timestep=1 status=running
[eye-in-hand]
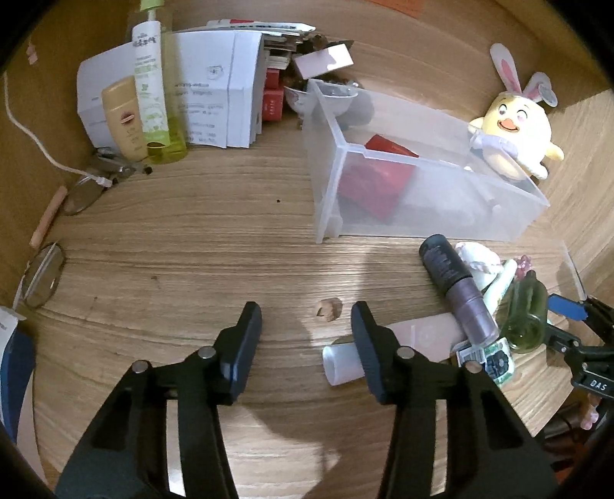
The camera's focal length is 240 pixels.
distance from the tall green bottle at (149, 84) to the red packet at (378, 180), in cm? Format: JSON {"estimate_cm": 21.7}
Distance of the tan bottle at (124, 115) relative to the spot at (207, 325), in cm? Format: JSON {"estimate_cm": 22.4}
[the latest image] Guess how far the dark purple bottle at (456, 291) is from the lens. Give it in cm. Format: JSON {"estimate_cm": 12.7}
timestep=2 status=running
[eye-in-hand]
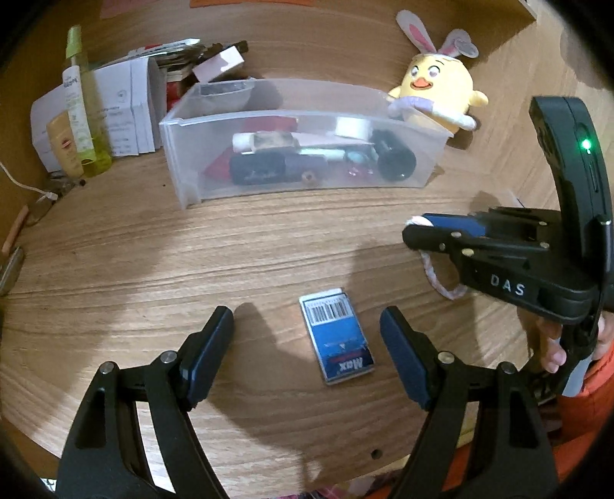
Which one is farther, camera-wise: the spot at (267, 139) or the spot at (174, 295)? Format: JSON {"estimate": "spot at (267, 139)"}
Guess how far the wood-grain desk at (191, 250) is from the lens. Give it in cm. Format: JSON {"estimate_cm": 15.2}
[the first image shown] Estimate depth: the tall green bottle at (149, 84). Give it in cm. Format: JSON {"estimate_cm": 14.1}
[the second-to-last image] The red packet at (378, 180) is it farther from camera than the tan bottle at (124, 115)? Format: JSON {"estimate": false}
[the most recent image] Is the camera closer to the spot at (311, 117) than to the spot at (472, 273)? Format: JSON {"estimate": false}
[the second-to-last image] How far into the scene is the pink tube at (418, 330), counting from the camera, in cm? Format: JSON {"estimate_cm": 11.9}
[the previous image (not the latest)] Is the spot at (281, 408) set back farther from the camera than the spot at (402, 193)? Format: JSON {"estimate": false}
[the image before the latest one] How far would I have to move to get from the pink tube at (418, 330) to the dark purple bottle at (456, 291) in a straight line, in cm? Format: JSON {"estimate_cm": 3.8}
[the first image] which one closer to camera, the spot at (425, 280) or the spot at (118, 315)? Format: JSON {"estimate": "spot at (118, 315)"}
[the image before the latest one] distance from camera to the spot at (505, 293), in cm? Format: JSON {"estimate_cm": 16.1}
